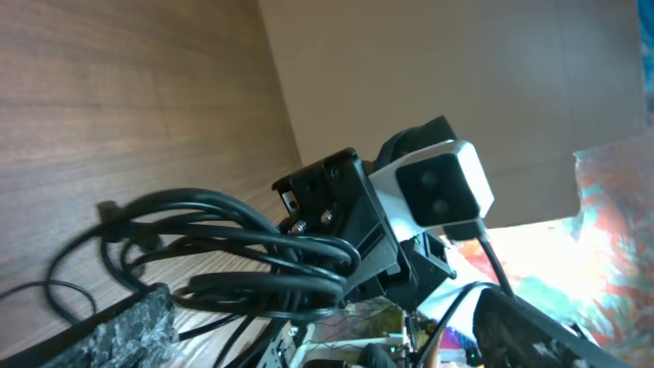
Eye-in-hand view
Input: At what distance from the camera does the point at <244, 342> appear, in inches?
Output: It's roughly 20.2 in from the lens.
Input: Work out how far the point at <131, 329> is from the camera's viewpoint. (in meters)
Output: Its depth is about 0.076 m.
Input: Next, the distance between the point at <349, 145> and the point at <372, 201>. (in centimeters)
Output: It comes to 69.6 cm.
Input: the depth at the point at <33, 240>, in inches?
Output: I'd estimate 10.6 in.
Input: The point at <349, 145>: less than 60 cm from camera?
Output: No
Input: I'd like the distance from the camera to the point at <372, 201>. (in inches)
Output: The depth is 7.6 in.
